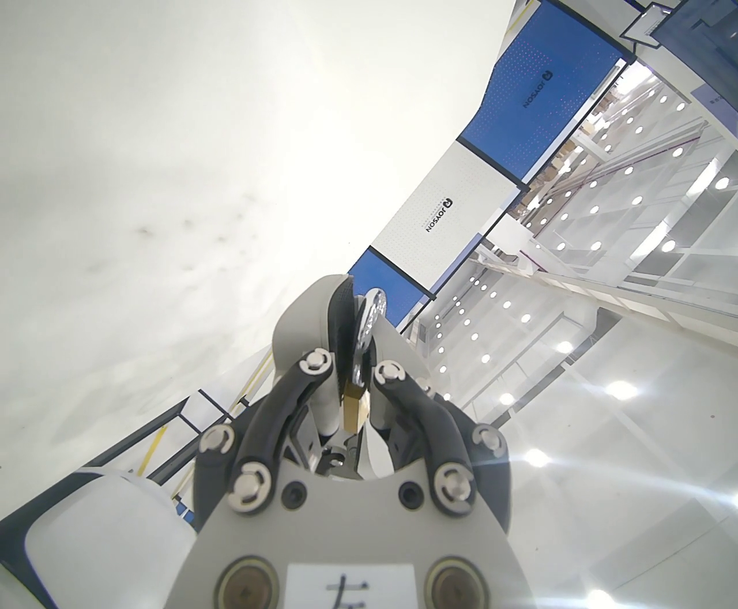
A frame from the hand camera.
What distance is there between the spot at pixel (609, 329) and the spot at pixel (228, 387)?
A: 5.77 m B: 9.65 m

B

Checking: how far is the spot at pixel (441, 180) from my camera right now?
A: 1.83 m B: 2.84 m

B

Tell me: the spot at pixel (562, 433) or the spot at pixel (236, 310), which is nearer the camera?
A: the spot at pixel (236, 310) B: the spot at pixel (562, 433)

A

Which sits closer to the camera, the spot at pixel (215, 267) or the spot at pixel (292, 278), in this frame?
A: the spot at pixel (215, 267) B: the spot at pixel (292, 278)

A

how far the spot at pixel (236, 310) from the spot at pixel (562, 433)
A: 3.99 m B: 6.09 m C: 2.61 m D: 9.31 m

D

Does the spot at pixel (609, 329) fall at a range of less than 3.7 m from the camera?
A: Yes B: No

B

